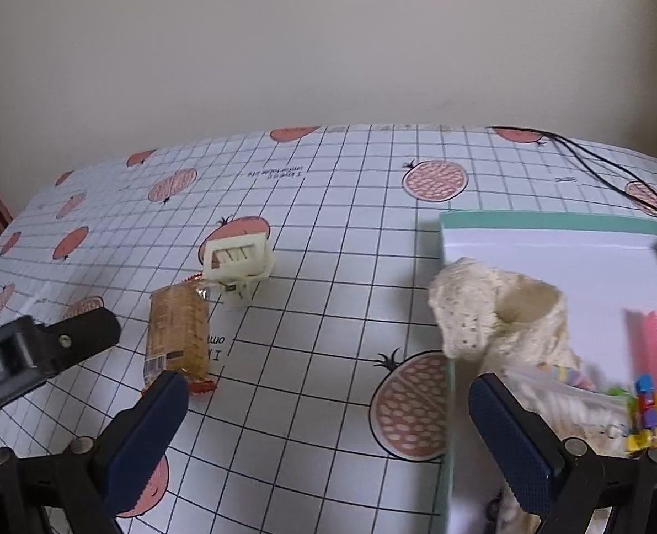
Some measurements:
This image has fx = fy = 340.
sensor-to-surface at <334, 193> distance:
12.7 inches.
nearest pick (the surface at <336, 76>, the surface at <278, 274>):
The surface at <278, 274>.
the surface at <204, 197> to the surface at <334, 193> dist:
6.0 inches.
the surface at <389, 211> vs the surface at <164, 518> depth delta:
5.6 inches.
